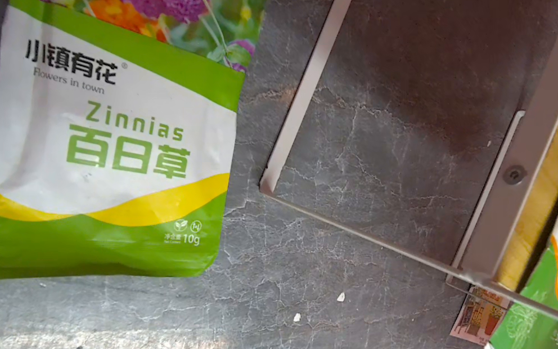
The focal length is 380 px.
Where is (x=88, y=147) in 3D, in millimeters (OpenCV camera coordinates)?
(-90, -10, 191)

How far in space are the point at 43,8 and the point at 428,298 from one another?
0.399 meters

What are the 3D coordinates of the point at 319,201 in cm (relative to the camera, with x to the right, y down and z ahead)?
(3.2, 2.1, 28.9)

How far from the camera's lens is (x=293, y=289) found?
0.289 m

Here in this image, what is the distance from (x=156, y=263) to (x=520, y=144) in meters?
0.188

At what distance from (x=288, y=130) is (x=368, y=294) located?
0.173m

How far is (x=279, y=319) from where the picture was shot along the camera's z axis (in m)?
0.285

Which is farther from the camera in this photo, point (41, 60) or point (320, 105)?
point (320, 105)

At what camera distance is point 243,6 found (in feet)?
0.739

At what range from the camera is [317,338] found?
0.313 m

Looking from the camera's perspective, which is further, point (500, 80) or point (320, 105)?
point (500, 80)

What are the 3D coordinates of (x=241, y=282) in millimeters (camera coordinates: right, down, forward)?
(-26, 71, 260)

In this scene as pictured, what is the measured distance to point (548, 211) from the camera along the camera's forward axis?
14.1 centimetres

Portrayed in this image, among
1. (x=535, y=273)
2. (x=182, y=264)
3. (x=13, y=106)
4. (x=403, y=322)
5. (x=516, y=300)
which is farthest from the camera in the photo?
(x=403, y=322)

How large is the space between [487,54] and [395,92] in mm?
137

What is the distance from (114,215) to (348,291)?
0.206 meters

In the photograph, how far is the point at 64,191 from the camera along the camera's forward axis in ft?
0.624

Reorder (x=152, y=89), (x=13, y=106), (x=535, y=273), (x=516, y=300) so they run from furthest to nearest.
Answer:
(x=152, y=89) → (x=13, y=106) → (x=535, y=273) → (x=516, y=300)

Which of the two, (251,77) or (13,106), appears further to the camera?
(251,77)

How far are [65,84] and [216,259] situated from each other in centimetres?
12.3

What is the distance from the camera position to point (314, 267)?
29.8 cm

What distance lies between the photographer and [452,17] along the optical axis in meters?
0.339

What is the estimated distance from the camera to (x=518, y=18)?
39.7 centimetres
